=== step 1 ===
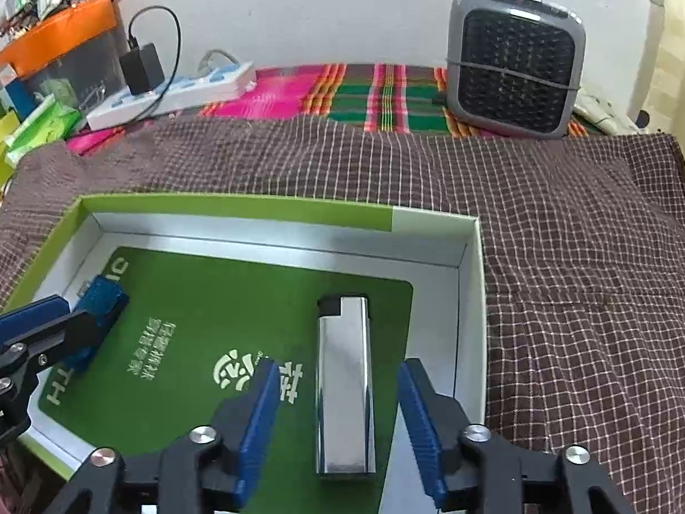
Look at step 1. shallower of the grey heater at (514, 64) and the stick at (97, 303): the stick
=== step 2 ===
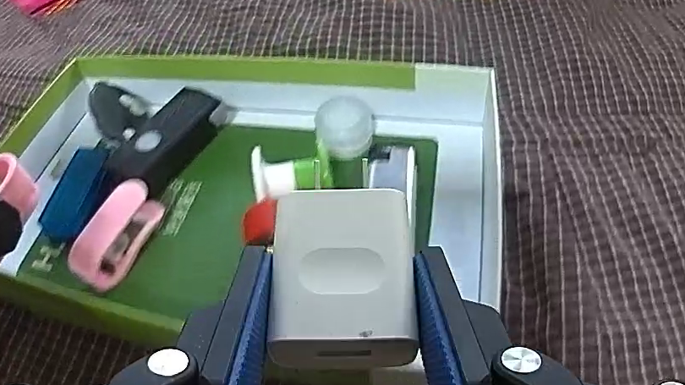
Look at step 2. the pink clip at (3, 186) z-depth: 6 inches
